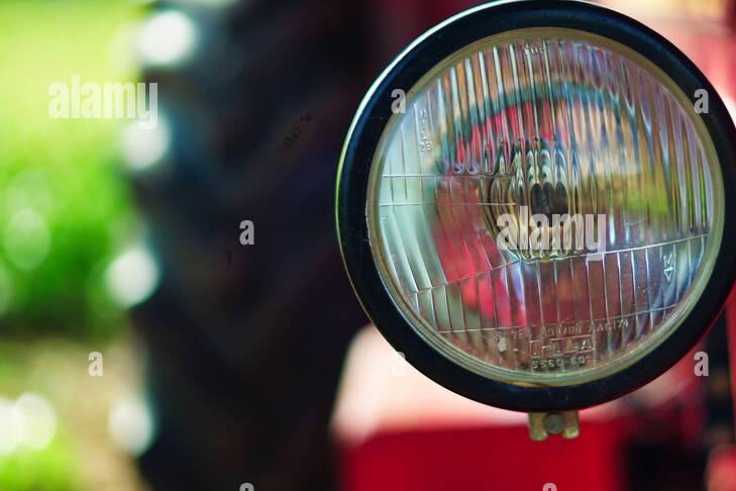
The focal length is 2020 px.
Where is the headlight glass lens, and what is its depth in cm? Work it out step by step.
Pixel: (546, 207)
Endpoints: (459, 362), (630, 50)
Apparent size = √((630 − 459)² + (362 − 50)²) = 356 px
Real size ≈ 14.5 cm
Depth = focal length × real size ÷ apparent size = 2020 × 14.5 ÷ 356 = 82.3 cm
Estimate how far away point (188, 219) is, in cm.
122.7
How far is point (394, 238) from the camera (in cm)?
82.2
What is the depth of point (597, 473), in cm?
108.9
